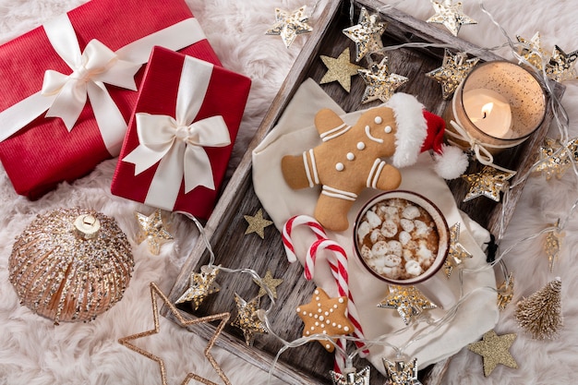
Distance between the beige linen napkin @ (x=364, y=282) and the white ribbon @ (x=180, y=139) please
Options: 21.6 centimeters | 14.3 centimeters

21.6 centimeters

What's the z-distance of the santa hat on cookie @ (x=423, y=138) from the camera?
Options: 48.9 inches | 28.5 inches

28.5 inches

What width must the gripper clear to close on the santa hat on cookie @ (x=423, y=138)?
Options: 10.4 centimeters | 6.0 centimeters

6.0 centimeters

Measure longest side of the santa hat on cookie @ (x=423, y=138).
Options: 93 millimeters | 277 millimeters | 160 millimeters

93 millimeters

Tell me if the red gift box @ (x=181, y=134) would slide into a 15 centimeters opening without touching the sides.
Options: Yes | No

Yes

